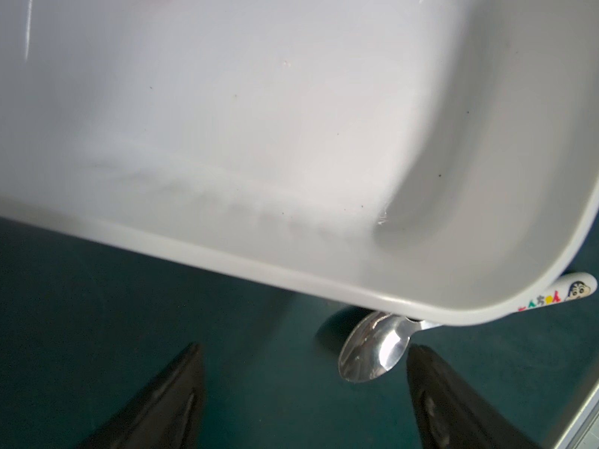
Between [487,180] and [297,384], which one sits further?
[297,384]

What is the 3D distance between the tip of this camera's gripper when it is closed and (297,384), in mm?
73

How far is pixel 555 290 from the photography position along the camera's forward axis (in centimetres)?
15.5

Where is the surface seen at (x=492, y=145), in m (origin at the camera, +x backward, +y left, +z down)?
(-0.114, -0.091, -0.035)

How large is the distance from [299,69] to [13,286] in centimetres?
17.2

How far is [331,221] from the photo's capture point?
138 mm

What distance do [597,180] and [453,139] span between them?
2.46 inches

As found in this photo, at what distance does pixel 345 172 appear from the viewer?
0.13 m

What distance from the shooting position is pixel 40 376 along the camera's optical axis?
138 millimetres

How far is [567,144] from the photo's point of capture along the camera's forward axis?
0.289ft

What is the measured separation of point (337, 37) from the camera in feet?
0.40

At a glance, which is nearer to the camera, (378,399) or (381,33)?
(381,33)

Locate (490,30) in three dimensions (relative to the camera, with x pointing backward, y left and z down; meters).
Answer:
(-0.130, -0.104, -0.099)

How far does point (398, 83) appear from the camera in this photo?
0.13 metres

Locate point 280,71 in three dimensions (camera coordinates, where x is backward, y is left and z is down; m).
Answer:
(-0.123, 0.009, -0.070)

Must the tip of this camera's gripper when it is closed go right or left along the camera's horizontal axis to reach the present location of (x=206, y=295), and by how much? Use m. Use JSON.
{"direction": "left", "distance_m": 0.055}

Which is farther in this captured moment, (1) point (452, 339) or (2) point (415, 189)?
(1) point (452, 339)

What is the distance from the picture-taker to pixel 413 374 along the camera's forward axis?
0.10 meters

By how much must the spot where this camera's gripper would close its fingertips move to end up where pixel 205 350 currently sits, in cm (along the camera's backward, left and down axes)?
(-4.9, 5.7, 1.8)

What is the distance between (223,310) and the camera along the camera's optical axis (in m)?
0.14

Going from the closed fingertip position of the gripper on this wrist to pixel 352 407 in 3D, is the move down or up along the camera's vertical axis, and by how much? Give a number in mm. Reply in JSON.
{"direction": "down", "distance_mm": 62}

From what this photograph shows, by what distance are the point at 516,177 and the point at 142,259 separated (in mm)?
179

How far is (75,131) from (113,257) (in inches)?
2.29

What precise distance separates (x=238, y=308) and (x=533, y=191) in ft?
0.48

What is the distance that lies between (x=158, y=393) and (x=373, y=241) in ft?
0.37
